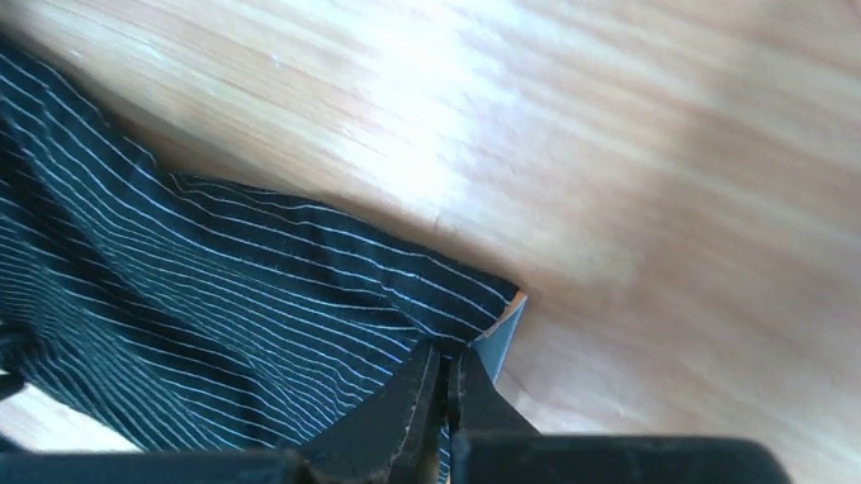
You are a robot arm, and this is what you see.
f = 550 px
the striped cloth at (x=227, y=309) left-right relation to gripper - left
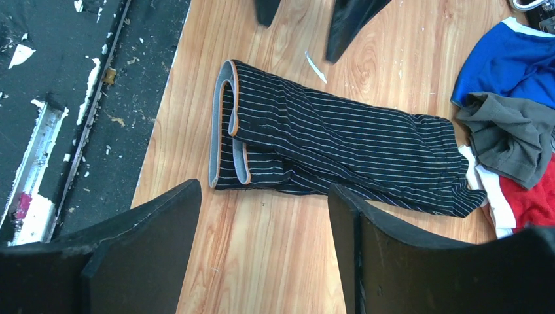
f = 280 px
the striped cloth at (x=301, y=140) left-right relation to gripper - right
